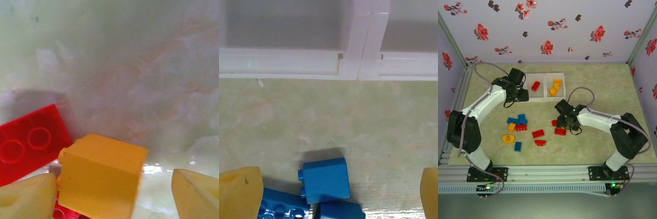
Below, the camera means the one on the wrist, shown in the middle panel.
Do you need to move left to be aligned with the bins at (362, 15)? no
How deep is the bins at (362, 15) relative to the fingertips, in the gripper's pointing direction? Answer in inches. 3.0in
